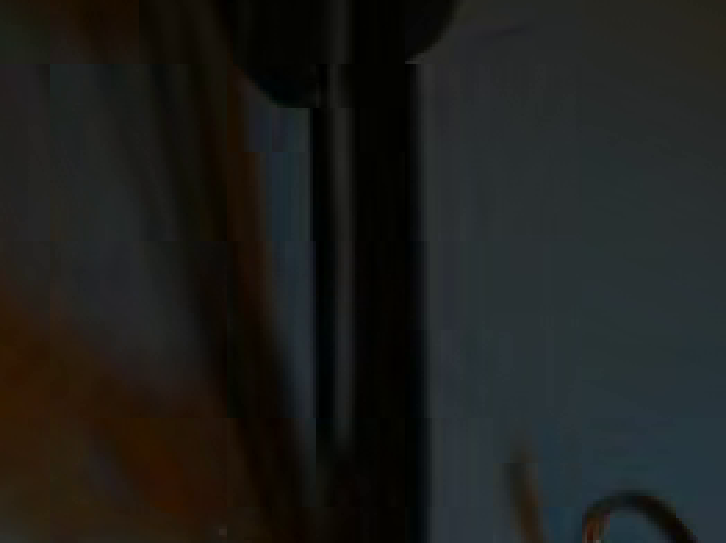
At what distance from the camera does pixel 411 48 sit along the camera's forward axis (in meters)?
0.088

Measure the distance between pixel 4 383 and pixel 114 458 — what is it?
0.015m

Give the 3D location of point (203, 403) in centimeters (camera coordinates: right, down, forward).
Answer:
(-1.8, 1.5, 12.3)

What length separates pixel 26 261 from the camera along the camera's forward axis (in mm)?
109

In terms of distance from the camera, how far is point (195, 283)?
0.124 meters

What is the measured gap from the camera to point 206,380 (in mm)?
124

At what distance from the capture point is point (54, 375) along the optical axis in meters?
0.111

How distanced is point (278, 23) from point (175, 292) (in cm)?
4.9

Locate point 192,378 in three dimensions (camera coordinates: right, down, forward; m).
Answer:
(-0.019, 0.012, 0.123)

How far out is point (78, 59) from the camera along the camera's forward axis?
4.53 inches

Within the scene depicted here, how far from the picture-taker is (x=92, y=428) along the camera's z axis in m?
0.113

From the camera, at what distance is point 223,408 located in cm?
12.5

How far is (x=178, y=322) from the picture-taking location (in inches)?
4.82

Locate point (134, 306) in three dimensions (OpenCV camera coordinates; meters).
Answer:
(-0.025, 0.004, 0.119)
